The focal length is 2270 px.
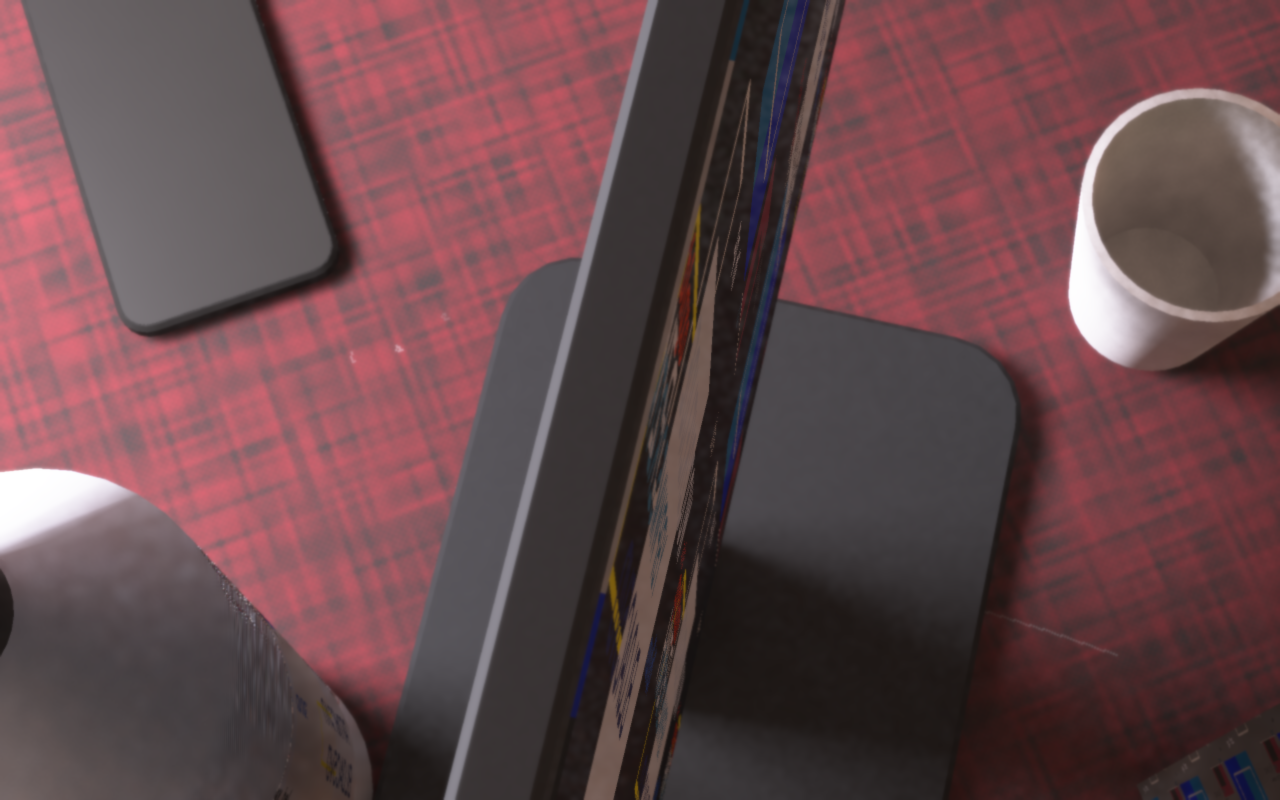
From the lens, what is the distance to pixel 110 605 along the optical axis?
1.464 feet

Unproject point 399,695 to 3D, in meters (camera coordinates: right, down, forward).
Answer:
(-0.075, 0.092, 0.707)

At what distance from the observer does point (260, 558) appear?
720 millimetres

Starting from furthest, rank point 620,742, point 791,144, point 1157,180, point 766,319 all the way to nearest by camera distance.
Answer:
point 1157,180
point 766,319
point 791,144
point 620,742

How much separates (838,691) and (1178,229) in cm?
19.0

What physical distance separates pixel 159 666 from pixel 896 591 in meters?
0.30

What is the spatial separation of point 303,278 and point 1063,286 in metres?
0.25

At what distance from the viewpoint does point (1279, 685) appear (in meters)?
0.70

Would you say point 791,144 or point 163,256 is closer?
point 791,144

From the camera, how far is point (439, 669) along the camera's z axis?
699mm

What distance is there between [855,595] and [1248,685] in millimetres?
125

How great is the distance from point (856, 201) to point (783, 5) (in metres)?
0.47

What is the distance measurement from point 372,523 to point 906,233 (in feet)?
0.65

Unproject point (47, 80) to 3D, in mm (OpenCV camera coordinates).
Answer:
(-198, -107, 758)

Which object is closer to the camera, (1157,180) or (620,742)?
(620,742)

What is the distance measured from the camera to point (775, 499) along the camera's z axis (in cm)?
71.3

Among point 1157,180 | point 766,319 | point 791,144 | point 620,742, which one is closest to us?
point 620,742

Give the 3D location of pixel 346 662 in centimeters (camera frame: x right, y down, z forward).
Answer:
(-9.2, 8.2, 71.0)

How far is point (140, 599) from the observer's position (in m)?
0.46

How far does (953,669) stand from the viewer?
697mm

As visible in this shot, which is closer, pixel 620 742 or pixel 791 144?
pixel 620 742

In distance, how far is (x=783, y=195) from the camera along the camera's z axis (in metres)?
0.45

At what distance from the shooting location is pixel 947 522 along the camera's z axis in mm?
710
